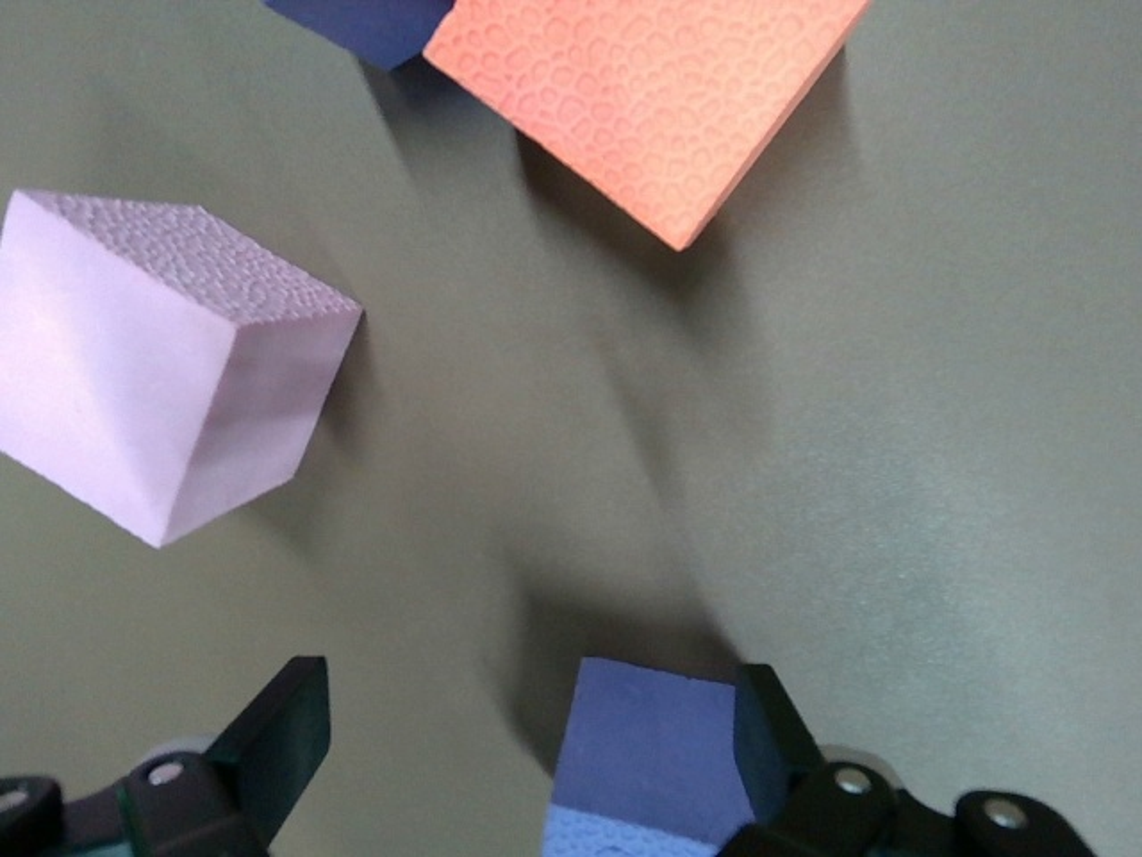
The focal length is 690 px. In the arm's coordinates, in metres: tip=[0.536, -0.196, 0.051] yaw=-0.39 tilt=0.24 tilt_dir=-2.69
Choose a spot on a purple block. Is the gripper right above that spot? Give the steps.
Purple block: at (386, 34)
Going straight down, the gripper lands at: (573, 584)
Offset right in the image: about -0.038 m
Offset up in the image: about 0.153 m
Image right, in the arm's axes = (cos(yaw), sin(yaw)) = (cos(-0.39), sin(-0.39)) = (0.925, -0.380)
Image up, in the arm's axes = (-sin(yaw), cos(yaw)) = (0.380, 0.925)
Move = offset right * image right + offset up * image up = -0.038 * (0.925, -0.380) + 0.153 * (0.380, 0.925) = (0.023, 0.156) m
Goal = tip + move = (0.536, -0.196) + (0.023, 0.156) = (0.559, -0.040) m
Length of the move = sqrt(0.023^2 + 0.156^2) = 0.158 m
Lined up (within 0.02 m)? 0.158 >= 0.02, so no
